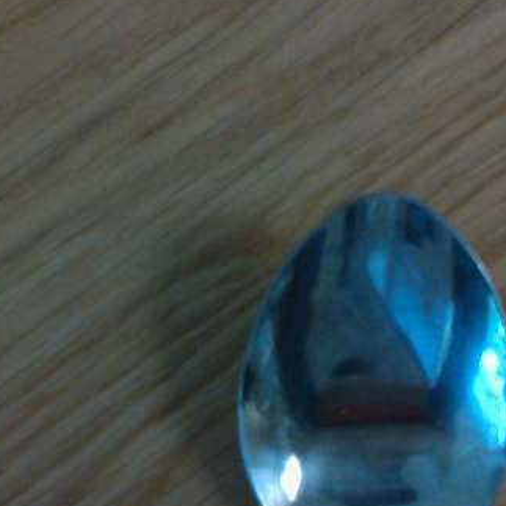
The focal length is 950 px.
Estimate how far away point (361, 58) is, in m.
0.169
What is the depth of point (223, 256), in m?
0.163
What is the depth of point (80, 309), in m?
0.162
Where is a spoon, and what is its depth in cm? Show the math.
Position in the image: (378, 404)
Endpoints: (245, 364), (493, 497)
Size in pixels = √((493 − 245)² + (497 − 364)²) = 281 px
Physical size ≈ 4.1 cm
Distance from the camera = focal length × physical size / size in pixels = 950 × 4.1 / 281 = 13.9 cm
